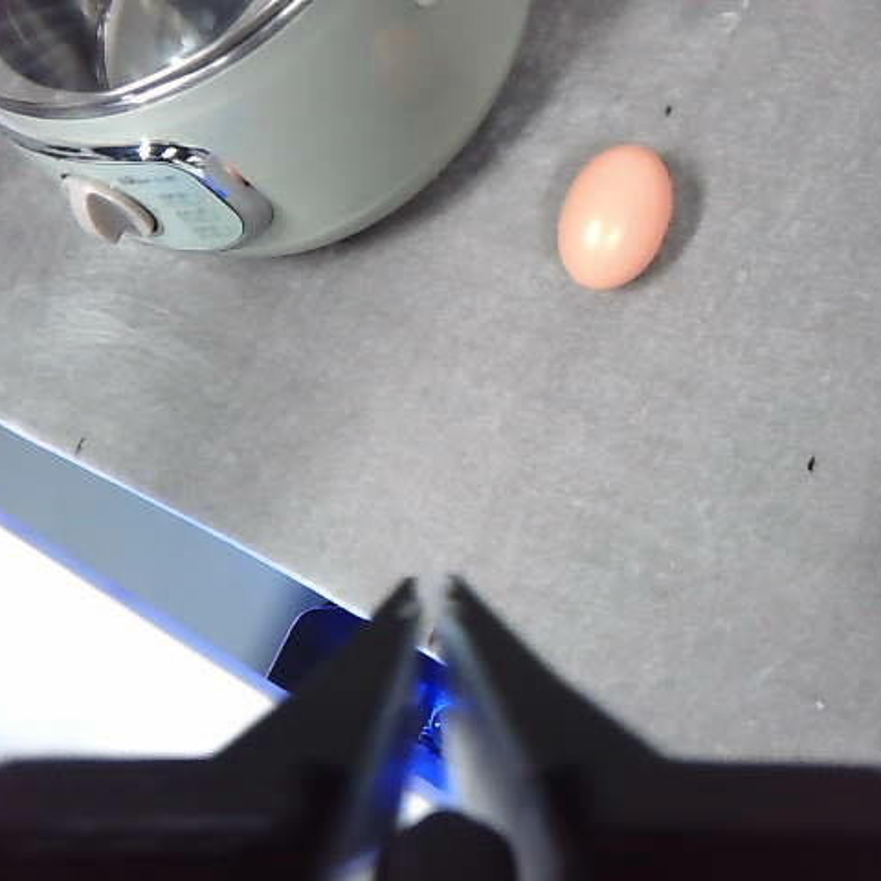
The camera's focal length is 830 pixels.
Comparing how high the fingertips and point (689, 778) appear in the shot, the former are higher.
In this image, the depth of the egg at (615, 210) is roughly 32.2 cm.
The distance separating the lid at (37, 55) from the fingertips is 34.8 cm.
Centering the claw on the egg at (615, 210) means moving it 7.2 cm right and 3.8 cm up.
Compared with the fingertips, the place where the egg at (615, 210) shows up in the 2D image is higher.
